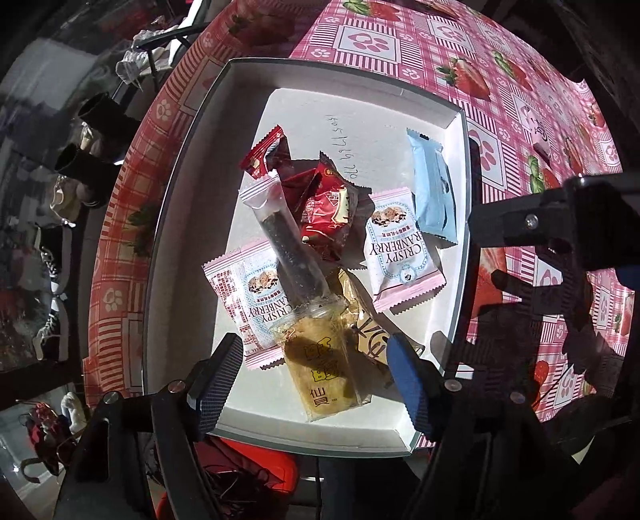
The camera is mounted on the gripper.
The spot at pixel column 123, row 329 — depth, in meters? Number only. 0.145
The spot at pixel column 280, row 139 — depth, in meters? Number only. 0.141
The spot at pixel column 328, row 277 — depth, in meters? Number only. 0.167
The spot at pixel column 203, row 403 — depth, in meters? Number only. 0.068
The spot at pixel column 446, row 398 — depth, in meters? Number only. 0.066
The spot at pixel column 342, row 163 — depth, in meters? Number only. 0.176
